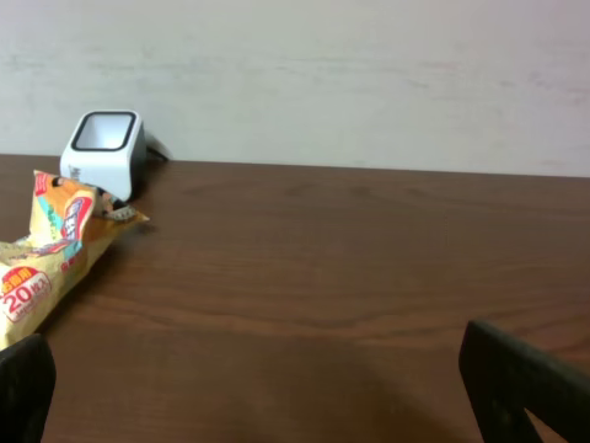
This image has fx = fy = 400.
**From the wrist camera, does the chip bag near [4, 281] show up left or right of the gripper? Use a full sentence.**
In this image, the chip bag near [4, 281] sits on the gripper's left.

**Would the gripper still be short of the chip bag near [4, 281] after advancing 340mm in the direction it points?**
nope

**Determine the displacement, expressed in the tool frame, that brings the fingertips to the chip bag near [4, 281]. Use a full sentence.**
The hand-frame displacement from the fingertips to the chip bag near [4, 281] is 183mm to the left, 93mm down and 176mm forward.

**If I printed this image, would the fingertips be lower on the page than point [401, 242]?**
Yep.

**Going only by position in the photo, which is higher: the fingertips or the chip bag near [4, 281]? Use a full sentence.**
In the photo, the chip bag near [4, 281] appears higher than the fingertips.

